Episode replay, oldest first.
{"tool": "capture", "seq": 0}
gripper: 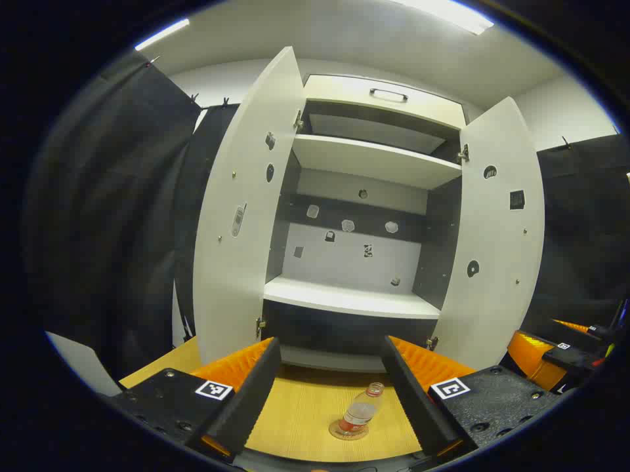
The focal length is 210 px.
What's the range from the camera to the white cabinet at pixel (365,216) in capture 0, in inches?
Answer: 28.8 inches
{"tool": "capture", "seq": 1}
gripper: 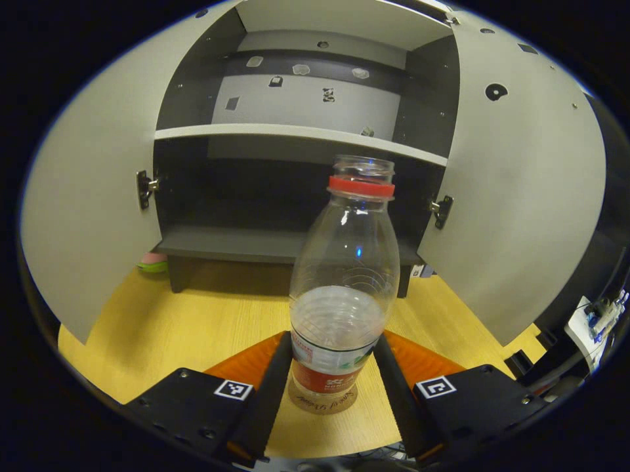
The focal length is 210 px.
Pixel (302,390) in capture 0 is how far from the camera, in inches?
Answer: 17.1 inches
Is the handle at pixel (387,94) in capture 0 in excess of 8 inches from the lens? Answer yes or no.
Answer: yes
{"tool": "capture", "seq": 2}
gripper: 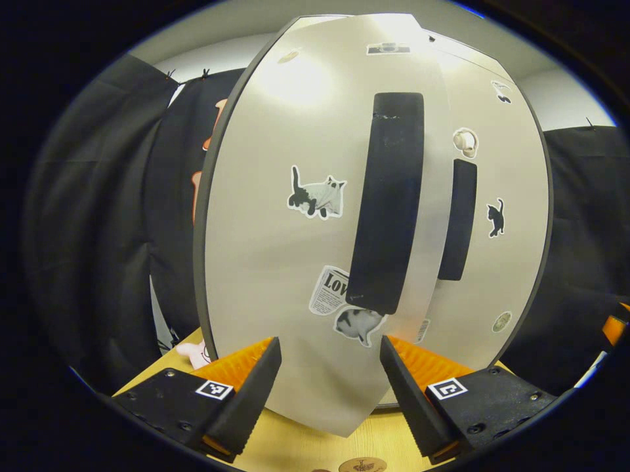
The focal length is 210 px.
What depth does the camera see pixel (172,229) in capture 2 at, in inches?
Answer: 28.2 inches
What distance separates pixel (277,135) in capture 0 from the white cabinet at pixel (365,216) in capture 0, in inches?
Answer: 18.5 inches
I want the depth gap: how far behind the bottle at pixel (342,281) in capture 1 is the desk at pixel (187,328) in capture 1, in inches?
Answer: 7.0 inches
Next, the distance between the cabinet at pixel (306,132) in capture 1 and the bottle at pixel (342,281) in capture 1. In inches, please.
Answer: 9.2 inches
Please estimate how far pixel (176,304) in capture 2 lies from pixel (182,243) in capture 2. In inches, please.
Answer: 13.1 inches
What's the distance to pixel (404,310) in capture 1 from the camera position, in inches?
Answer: 14.3 inches
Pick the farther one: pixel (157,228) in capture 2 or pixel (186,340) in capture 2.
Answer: pixel (157,228) in capture 2
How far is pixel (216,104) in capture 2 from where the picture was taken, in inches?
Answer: 25.8 inches
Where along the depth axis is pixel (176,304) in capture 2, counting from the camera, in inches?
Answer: 29.9 inches
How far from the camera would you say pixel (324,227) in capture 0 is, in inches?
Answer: 29.1 inches
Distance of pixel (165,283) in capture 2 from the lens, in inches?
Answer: 28.9 inches
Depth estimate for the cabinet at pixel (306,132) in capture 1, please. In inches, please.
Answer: 9.5 inches
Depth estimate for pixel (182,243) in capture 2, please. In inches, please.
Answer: 28.6 inches
